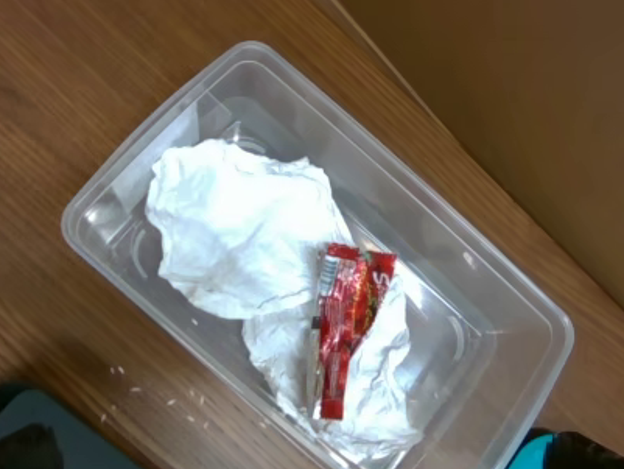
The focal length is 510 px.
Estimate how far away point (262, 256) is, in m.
0.40
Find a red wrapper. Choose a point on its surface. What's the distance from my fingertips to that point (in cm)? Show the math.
Where the fingertips would meet: pixel (300, 451), depth ≈ 9.5 cm
Red wrapper: pixel (343, 324), depth ≈ 39.0 cm
Ahead = object depth - fingertip depth = 39.0 - 9.5 = 29.5 cm
Right of the fingertips ≈ 3.0 cm
Down from the fingertips ≈ 0.6 cm
Distance = sqrt(ahead^2 + right^2 + down^2) = sqrt(29.5^2 + 3.0^2 + 0.6^2) = 29.7 cm
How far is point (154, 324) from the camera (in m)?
0.40
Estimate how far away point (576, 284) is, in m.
0.49
